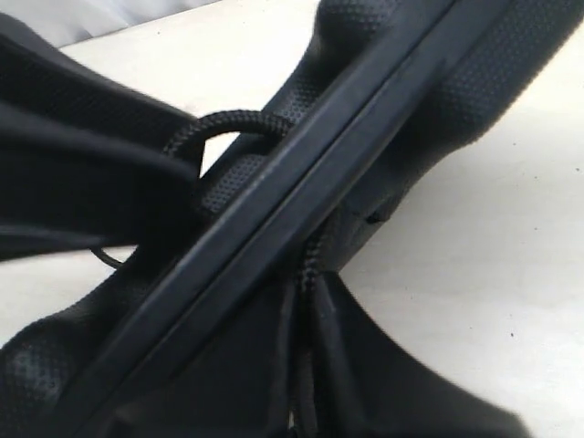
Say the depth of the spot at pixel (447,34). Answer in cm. 10.1 centimeters
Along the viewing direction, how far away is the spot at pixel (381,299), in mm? 287 millimeters
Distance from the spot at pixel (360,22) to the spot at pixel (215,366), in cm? 8.1 centimeters
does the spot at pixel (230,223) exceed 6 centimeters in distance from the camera Yes
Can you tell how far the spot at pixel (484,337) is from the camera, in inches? 9.9 inches
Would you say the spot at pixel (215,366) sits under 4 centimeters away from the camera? No
